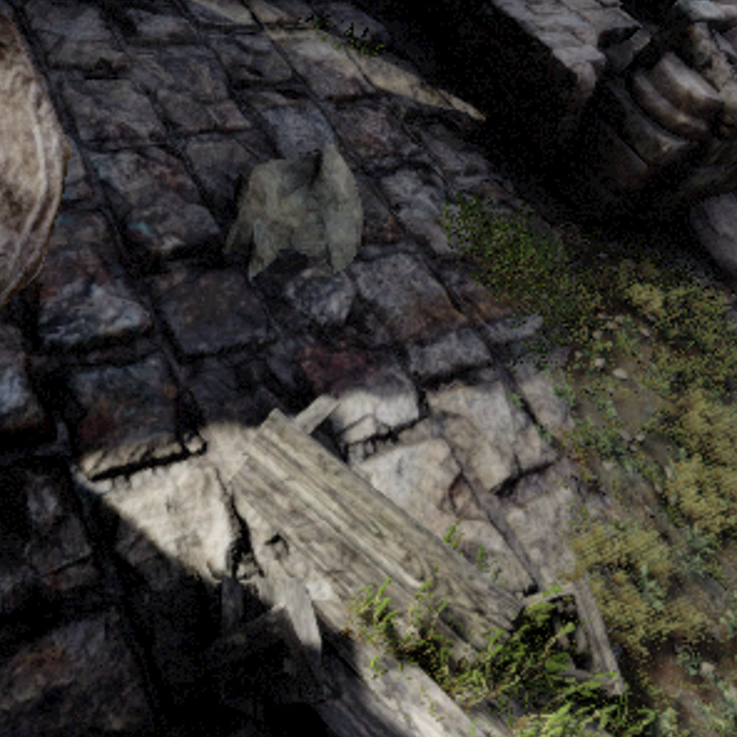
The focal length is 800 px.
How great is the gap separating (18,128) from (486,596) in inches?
179

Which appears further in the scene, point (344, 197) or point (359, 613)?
point (344, 197)

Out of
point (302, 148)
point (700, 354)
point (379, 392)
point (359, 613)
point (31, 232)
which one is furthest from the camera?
point (700, 354)

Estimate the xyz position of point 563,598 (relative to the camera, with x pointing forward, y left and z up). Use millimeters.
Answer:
(6058, -1219, -1469)

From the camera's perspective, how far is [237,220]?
650cm

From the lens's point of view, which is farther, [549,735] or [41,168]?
[549,735]

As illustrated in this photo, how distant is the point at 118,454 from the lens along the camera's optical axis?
5034mm

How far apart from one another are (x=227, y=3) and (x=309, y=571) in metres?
6.44

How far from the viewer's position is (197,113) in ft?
23.6

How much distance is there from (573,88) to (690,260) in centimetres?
265

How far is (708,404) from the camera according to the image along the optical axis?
7610 millimetres

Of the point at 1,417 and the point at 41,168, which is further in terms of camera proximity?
the point at 1,417

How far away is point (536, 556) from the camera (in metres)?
6.28

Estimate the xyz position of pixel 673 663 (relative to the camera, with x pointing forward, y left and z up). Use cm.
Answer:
(633, -195, -190)

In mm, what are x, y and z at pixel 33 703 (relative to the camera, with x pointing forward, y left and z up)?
(4144, 1729, -1686)

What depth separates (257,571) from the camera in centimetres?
513

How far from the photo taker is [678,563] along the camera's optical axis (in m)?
6.54

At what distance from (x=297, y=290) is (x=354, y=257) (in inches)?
30.8

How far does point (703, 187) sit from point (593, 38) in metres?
1.99

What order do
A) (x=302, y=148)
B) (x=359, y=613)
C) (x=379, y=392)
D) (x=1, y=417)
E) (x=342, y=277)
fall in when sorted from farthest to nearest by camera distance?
(x=302, y=148) > (x=342, y=277) > (x=379, y=392) > (x=359, y=613) > (x=1, y=417)

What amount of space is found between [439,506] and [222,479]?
1625mm

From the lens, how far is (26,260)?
3.49 ft

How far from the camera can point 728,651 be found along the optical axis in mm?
6594
